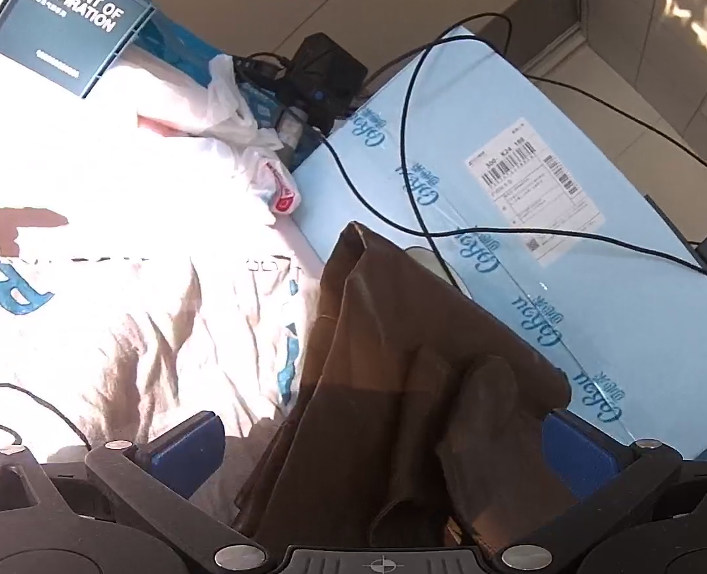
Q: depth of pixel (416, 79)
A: That's 47.5 cm.
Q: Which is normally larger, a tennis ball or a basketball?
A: A basketball is normally larger than a tennis ball.
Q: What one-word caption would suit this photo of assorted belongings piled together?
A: Clutter
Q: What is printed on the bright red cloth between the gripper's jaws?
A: The cloth is brown, with no visible print.
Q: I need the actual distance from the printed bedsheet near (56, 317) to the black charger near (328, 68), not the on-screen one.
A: Roughly 45.8 cm in a straight line.
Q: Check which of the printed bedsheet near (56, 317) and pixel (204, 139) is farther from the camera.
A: Pixel (204, 139) is more distant.
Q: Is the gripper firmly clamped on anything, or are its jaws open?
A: Its jaws are open, with folded fabric lying between them but not clamped.
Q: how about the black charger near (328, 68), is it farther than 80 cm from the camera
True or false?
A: false
